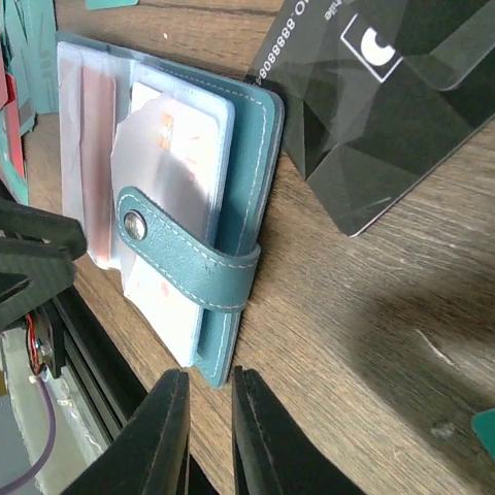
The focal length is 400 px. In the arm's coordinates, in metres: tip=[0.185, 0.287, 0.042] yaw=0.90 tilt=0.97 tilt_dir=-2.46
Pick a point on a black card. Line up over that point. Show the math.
Black card: pixel (375, 116)
Going straight down, the gripper lands at: (303, 353)
Error right in the picture ≈ 0.017 m
Error up in the picture ≈ 0.062 m
Picture right, in the arm's axes = (cos(yaw), sin(yaw)) = (cos(0.90), sin(0.90)) = (0.622, 0.783)
Picture up, in the arm's axes = (-sin(yaw), cos(yaw)) = (-0.783, 0.622)
Move = error right · picture right + error up · picture up = 0.017 · (0.622, 0.783) + 0.062 · (-0.783, 0.622) = (-0.038, 0.052) m
Target = tip + move = (0.185, 0.287) + (-0.038, 0.052) = (0.147, 0.339) m
Length of the move = √((-0.038)² + 0.052²) = 0.064 m
Lined up before the move (within 0.02 m)? 0.064 ≥ 0.02, so no
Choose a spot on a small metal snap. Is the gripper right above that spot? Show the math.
Small metal snap: pixel (133, 221)
Going straight down, the gripper lands at: (303, 353)
Error right in the picture ≈ -0.048 m
Error up in the picture ≈ 0.033 m
Picture right, in the arm's axes = (cos(yaw), sin(yaw)) = (cos(0.90), sin(0.90)) = (0.622, 0.783)
Picture up, in the arm's axes = (-sin(yaw), cos(yaw)) = (-0.783, 0.622)
Move = error right · picture right + error up · picture up = -0.048 · (0.622, 0.783) + 0.033 · (-0.783, 0.622) = (-0.056, -0.017) m
Target = tip + move = (0.185, 0.287) + (-0.056, -0.017) = (0.129, 0.270) m
Length of the move = √((-0.056)² + (-0.017)²) = 0.059 m
Lined up (within 0.02 m)? 0.059 ≥ 0.02, so no
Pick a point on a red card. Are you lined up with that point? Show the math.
Red card: pixel (11, 110)
Going straight down, the gripper lands at: (303, 353)
Error right in the picture ≈ -0.325 m
Error up in the picture ≈ 0.083 m
Picture right, in the arm's axes = (cos(yaw), sin(yaw)) = (cos(0.90), sin(0.90)) = (0.622, 0.783)
Picture up, in the arm's axes = (-sin(yaw), cos(yaw)) = (-0.783, 0.622)
Move = error right · picture right + error up · picture up = -0.325 · (0.622, 0.783) + 0.083 · (-0.783, 0.622) = (-0.267, -0.203) m
Target = tip + move = (0.185, 0.287) + (-0.267, -0.203) = (-0.082, 0.084) m
Length of the move = √((-0.267)² + (-0.203)²) = 0.335 m
Lined up (within 0.02 m)? 0.335 ≥ 0.02, so no
